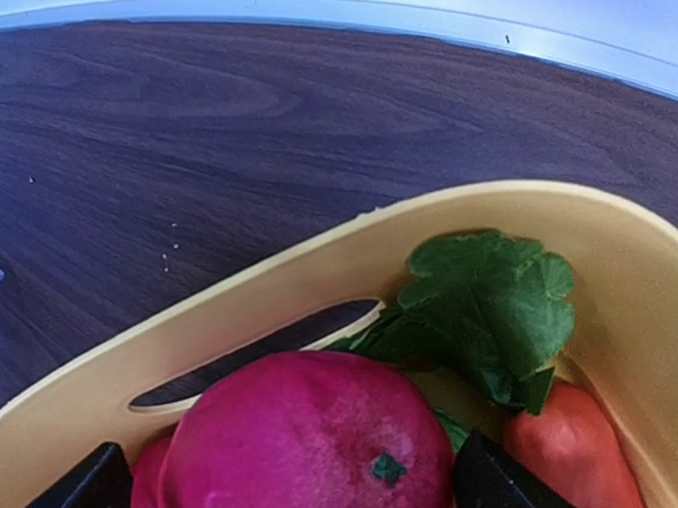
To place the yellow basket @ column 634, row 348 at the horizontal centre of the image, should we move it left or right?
left
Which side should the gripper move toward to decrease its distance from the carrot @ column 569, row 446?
right
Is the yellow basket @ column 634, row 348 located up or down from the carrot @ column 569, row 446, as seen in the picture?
up
